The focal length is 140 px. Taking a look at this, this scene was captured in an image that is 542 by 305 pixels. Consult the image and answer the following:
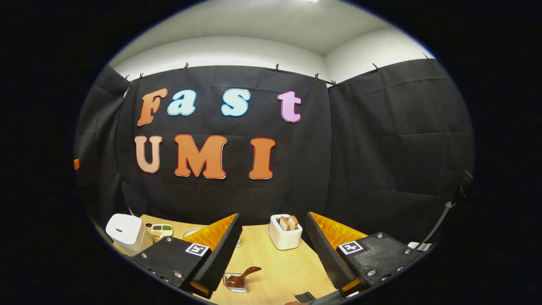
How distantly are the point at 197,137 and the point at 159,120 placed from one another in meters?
0.38

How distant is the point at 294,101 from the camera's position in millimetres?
1000

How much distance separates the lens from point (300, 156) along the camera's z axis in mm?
992

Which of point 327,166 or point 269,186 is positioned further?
point 327,166

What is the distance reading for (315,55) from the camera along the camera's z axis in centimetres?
131.8

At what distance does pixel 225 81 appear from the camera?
849 mm

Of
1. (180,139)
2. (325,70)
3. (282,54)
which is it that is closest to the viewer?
(180,139)

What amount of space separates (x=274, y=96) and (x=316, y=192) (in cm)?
91.2

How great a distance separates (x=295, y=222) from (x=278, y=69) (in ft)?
4.61

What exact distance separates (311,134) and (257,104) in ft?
1.60

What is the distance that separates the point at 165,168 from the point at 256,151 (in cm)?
68.2

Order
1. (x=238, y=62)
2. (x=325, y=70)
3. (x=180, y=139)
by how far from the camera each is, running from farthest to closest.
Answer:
(x=325, y=70), (x=238, y=62), (x=180, y=139)

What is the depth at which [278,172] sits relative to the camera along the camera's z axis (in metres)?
0.94

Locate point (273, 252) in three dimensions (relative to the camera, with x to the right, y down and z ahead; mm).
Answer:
(4, 564, 532)

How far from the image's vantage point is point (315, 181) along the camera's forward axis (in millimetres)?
1014

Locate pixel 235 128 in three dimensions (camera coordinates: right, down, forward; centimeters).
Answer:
(-24.8, -20.0, 86.8)

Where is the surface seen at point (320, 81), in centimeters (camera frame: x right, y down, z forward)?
(48.2, -84.9, 112.9)

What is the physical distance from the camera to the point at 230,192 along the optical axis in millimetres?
857

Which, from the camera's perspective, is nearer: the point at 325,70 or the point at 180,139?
the point at 180,139

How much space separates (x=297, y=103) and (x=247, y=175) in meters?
0.73

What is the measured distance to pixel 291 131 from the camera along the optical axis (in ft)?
3.21

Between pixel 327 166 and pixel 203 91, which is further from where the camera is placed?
pixel 327 166

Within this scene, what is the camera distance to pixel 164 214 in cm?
71.7
